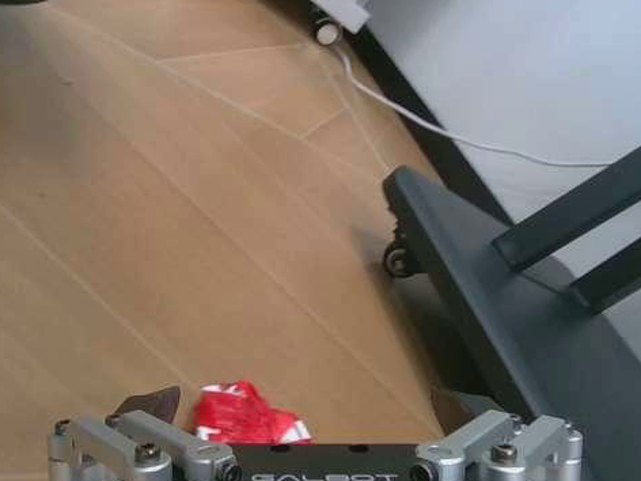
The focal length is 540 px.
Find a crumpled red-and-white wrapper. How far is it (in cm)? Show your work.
Position in the image: (247, 416)
Edge pixels: (194, 413), (294, 413)
Size in pixels = 294 - 194 = 100 px
Actual size ~ 5.4 cm
Depth = focal length * actual size / size in pixels = 540 * 5.4 / 100 = 29.2 cm
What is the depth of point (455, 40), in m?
1.053
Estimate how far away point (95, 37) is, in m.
0.460
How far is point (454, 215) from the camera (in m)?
0.532
